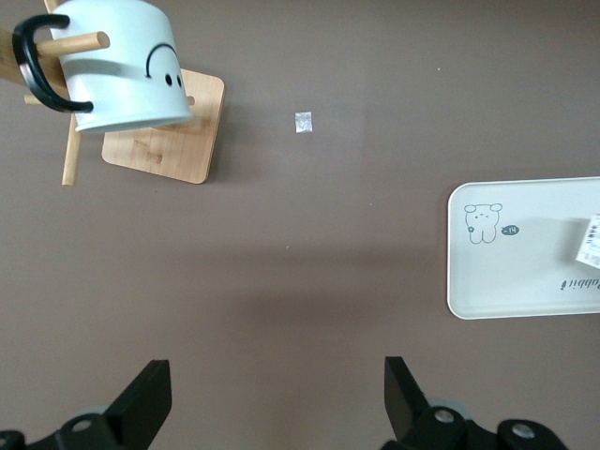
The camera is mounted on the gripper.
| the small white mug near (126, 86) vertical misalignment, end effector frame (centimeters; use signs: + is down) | -15.3 |
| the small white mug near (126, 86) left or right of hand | left |
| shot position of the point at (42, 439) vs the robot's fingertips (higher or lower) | lower |
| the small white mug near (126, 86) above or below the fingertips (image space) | above |
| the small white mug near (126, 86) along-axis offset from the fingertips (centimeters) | 9.9 |
